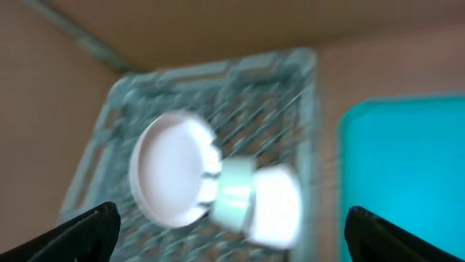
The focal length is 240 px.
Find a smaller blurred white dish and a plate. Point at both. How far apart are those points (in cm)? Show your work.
Smaller blurred white dish: at (272, 207), depth ≈ 30.4 cm
Plate: at (171, 167), depth ≈ 40.9 cm
Difference across the image ≈ 16.2 cm
Depth difference = 40.9 − 30.4 = 10.5 cm
Straight-line distance = √(difference across the image² + depth difference²) = √(16.2² + 10.5²) = 19.3 cm
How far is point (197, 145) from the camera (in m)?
0.437
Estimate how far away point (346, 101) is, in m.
0.448
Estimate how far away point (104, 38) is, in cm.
58.6
